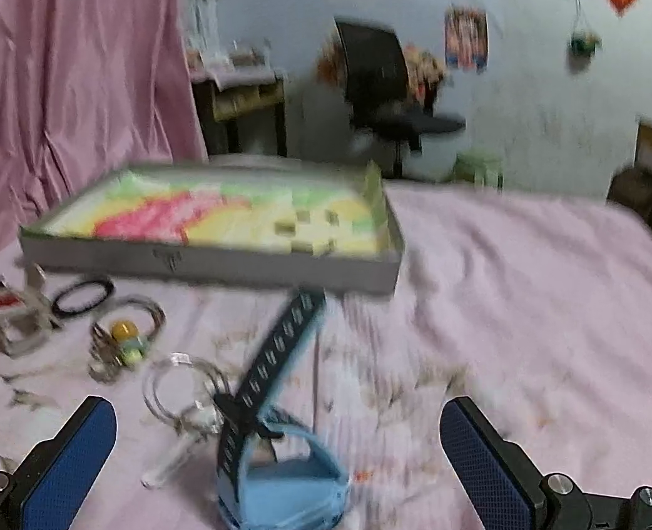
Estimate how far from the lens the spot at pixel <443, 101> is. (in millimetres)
1959 millimetres or so.
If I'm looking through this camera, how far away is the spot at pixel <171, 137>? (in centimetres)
About 100.1 centimetres.
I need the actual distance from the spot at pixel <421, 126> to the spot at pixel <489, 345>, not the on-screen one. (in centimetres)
About 147.9 centimetres.
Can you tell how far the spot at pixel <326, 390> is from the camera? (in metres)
Somewhere near 0.202 metres.
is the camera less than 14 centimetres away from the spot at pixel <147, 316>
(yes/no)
no
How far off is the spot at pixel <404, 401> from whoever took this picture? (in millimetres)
Roughly 197 millimetres.
